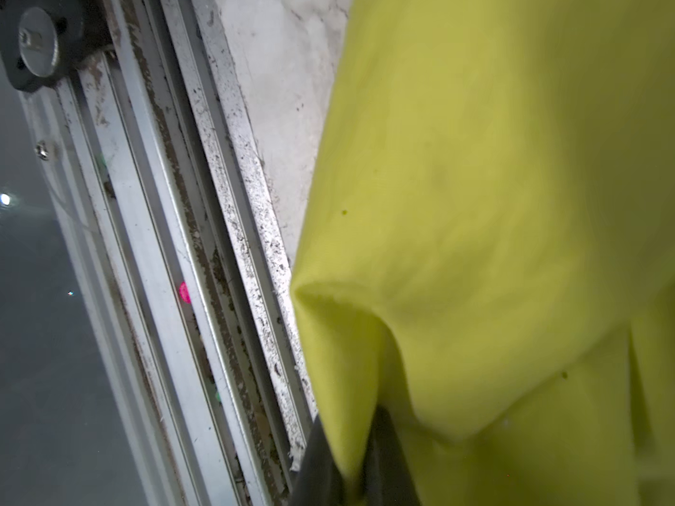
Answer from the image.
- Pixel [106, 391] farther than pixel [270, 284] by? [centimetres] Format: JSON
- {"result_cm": 5.1}
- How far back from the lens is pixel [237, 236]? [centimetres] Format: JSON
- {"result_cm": 15.9}
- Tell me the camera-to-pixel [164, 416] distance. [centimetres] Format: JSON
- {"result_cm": 19.5}
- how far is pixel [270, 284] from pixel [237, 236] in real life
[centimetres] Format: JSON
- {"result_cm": 2.8}
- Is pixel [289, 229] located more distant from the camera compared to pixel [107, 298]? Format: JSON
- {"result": false}
